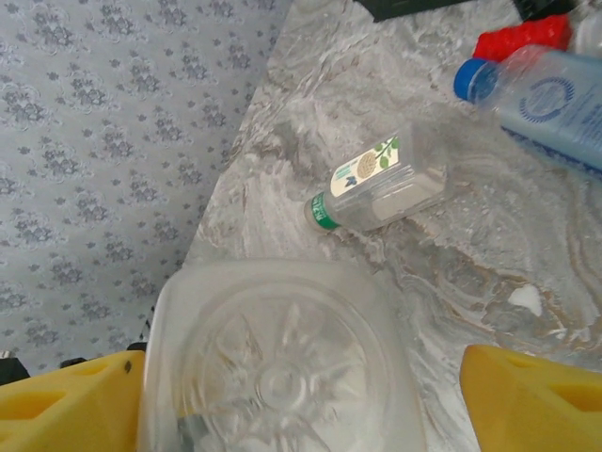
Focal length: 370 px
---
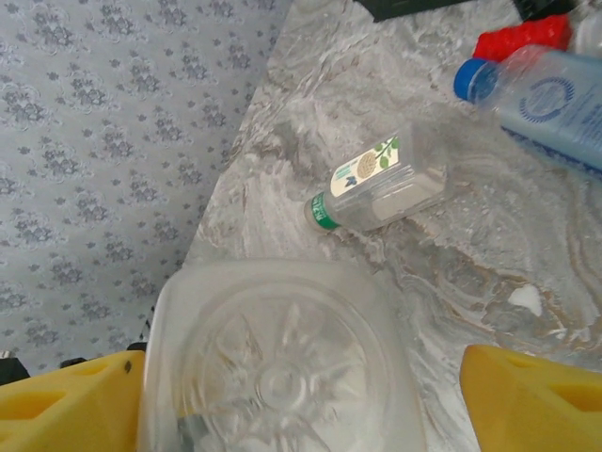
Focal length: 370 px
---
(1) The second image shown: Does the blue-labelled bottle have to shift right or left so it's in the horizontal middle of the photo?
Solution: left
